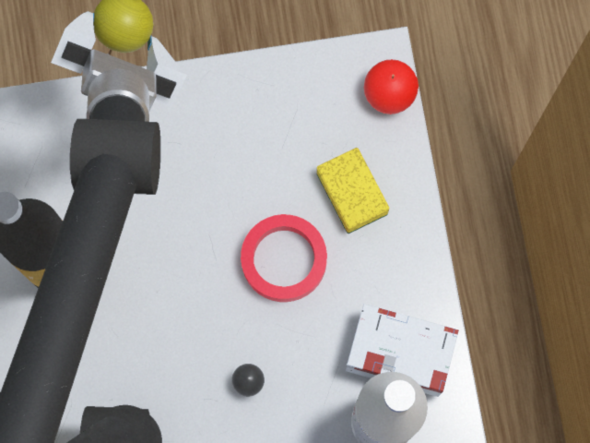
1. Estimate the camera's range to the bottle @ (389, 409).
~1.30 m
2. how far is it the bottle @ (389, 409) to the box @ (402, 348)
~0.24 m
3. For this image, determine the depth of the ball @ (248, 379).
~1.55 m
4. Relative to the camera, is the spot at (12, 49) nearer than the box @ (402, 348)?
No
5. How far back from the lens is the spot at (143, 272)?
~1.62 m
6. In three-dimensional space, how far apart are the spot at (249, 253) and the spot at (143, 272)?
~0.14 m
